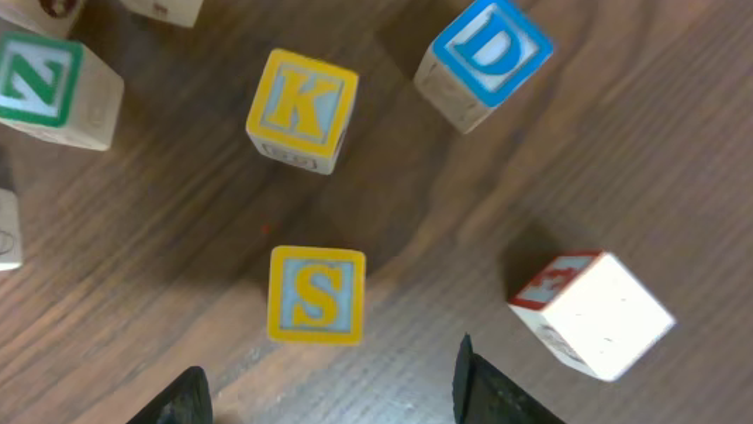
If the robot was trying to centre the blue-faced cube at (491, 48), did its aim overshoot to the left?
Yes
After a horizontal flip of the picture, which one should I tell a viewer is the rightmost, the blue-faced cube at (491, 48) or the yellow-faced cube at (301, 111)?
The yellow-faced cube
